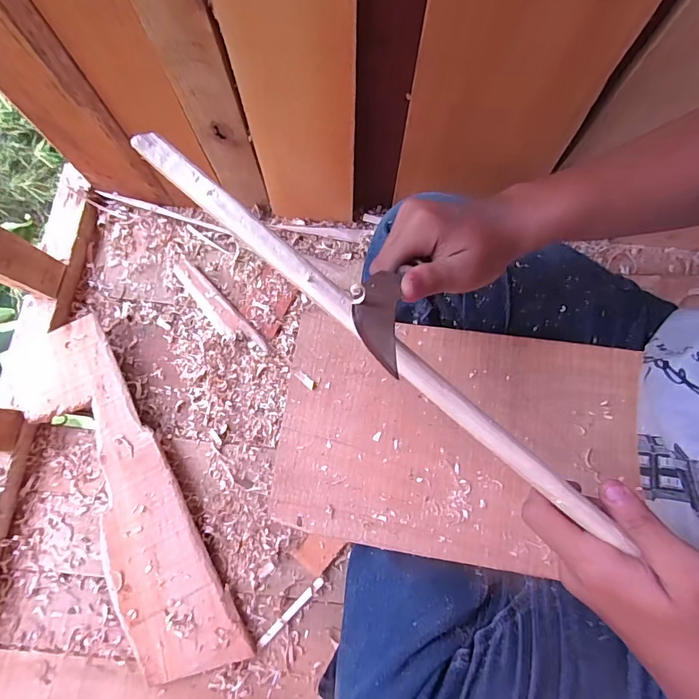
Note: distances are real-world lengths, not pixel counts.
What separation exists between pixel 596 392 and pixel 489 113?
27.7 centimetres

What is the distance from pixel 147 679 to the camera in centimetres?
50.5

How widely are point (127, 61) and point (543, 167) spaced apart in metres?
0.421

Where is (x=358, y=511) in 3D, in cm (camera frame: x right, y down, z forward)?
(0.8, 14.0, 37.6)

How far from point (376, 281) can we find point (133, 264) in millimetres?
507

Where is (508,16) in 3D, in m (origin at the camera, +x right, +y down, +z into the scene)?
(0.117, -0.244, 0.319)

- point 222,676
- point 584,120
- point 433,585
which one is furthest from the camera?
point 222,676

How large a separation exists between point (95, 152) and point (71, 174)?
117 millimetres

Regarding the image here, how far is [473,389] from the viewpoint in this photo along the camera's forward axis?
0.393 metres

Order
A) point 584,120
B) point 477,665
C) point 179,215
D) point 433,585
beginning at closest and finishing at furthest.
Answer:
point 477,665 → point 433,585 → point 584,120 → point 179,215

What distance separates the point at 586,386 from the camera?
0.389m

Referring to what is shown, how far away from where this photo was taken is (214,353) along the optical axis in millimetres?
602

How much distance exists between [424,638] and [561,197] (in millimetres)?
343

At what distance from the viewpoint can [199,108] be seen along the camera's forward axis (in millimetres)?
450

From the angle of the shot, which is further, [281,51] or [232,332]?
[232,332]

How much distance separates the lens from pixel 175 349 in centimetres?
60.9

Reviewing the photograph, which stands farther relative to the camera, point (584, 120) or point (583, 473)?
point (584, 120)

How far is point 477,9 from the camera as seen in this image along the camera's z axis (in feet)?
1.030

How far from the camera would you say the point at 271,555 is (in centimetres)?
54.5

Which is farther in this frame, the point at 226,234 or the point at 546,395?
the point at 226,234

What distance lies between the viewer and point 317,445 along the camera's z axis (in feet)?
1.284

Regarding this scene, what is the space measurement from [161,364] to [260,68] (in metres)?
0.392

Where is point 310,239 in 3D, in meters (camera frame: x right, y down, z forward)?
(-0.057, -0.160, 0.630)
